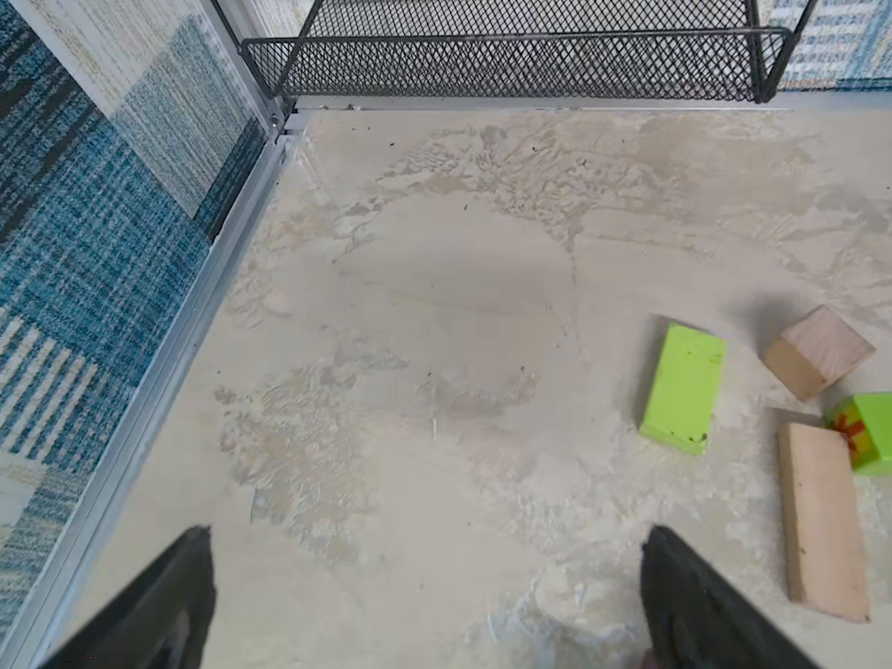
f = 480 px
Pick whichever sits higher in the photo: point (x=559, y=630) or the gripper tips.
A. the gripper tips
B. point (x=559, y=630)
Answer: A. the gripper tips
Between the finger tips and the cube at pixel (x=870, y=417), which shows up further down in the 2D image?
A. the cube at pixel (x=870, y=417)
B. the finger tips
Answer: B. the finger tips
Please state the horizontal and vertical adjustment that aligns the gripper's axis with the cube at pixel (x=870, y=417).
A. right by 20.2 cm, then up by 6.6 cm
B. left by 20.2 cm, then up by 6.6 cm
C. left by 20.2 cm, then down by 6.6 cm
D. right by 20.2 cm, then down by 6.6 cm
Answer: D. right by 20.2 cm, then down by 6.6 cm
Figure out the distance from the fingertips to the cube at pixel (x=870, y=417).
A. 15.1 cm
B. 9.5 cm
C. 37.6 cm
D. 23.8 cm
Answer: D. 23.8 cm
